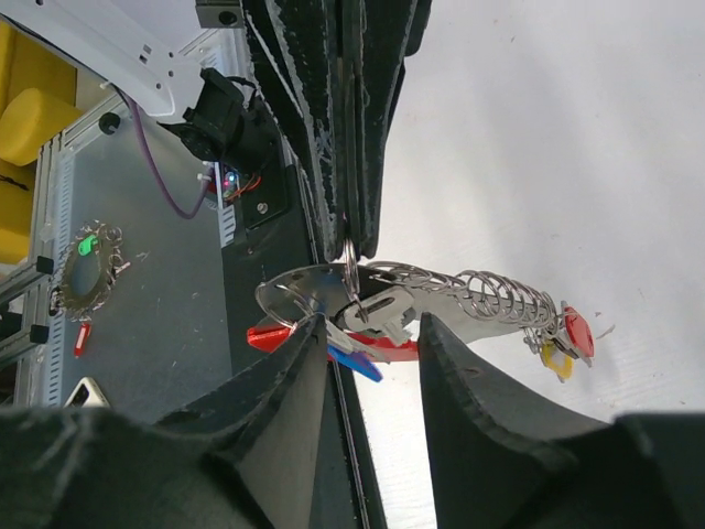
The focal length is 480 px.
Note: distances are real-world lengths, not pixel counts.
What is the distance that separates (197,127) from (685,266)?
0.50 meters

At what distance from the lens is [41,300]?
2.694 feet

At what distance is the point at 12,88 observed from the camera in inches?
94.63

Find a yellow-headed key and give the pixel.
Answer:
[551, 358]

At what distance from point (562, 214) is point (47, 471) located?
17.50 inches

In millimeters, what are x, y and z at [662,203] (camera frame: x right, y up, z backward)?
(257, 51, -379)

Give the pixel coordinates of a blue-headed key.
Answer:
(360, 366)

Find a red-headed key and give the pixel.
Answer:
[576, 331]

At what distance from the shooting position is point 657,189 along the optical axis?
384 millimetres

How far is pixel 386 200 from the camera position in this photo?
1.714ft

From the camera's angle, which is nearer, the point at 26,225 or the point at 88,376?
the point at 88,376

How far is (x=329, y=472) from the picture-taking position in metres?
0.46

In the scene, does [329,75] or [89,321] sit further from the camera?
[89,321]

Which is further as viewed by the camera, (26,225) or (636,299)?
(26,225)

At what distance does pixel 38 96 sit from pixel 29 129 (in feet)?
0.56

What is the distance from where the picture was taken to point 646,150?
397 mm

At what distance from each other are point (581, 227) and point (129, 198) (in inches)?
26.44

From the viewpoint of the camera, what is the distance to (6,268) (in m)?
2.33

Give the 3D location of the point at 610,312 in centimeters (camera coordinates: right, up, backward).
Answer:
(21.1, -3.9, -37.6)

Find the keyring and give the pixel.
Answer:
[437, 295]

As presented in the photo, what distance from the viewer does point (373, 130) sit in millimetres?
128
